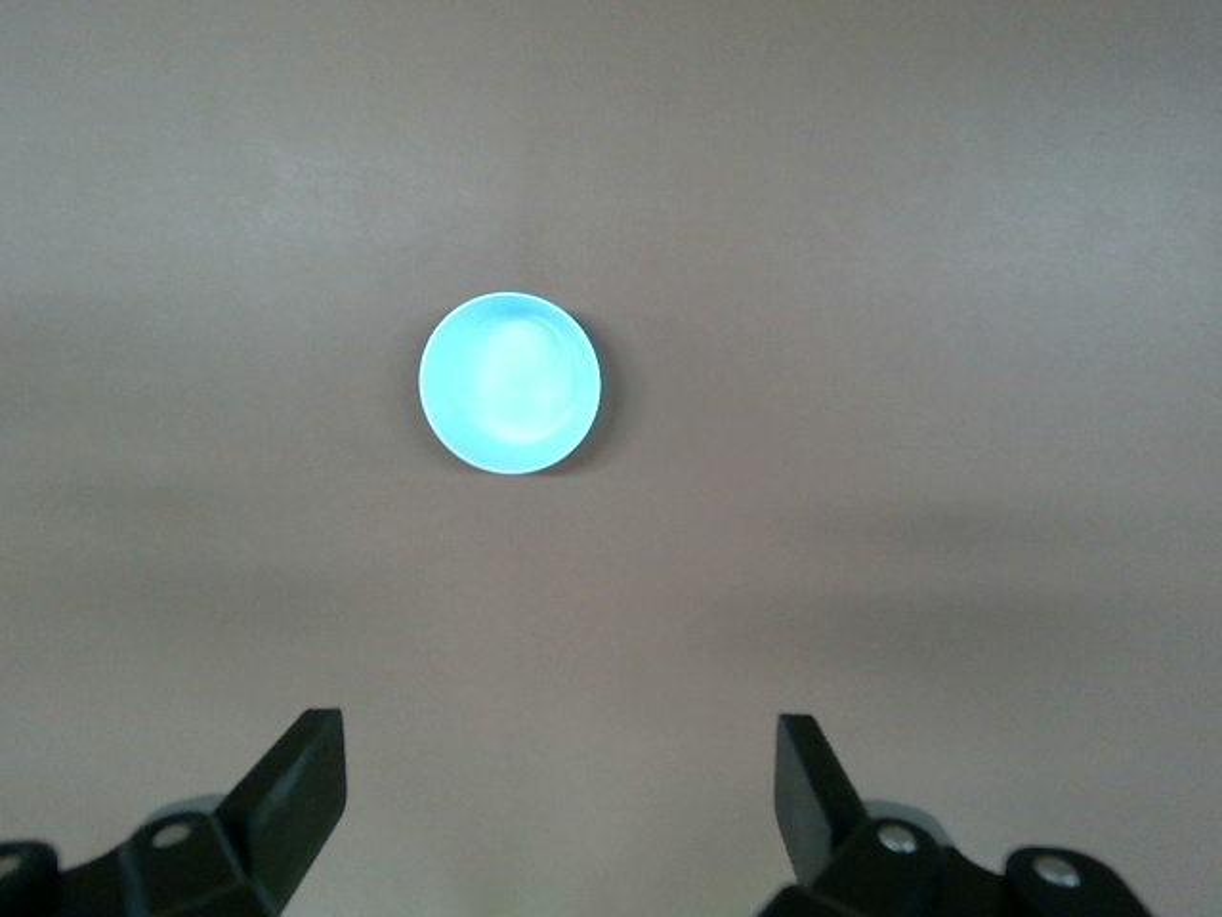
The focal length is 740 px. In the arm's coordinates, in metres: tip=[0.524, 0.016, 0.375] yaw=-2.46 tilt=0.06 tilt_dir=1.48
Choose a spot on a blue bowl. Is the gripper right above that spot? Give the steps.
Blue bowl: at (510, 383)
Going straight down, the gripper lands at: (618, 461)
Error right in the picture: about -0.075 m
Error up in the picture: about 0.057 m
Picture right, in the arm's axes = (cos(yaw), sin(yaw)) = (cos(-2.46), sin(-2.46)) = (-0.777, -0.630)
Picture up, in the arm's axes = (-sin(yaw), cos(yaw)) = (0.630, -0.777)
Move = error right * picture right + error up * picture up = -0.075 * (-0.777, -0.630) + 0.057 * (0.630, -0.777) = (0.094, 0.003) m
Target = tip + move = (0.524, 0.016) + (0.094, 0.003) = (0.618, 0.019) m
Distance to move = sqrt(0.094^2 + 0.003^2) = 0.094 m
Lined up (within 0.02 m)? 0.094 >= 0.02, so no
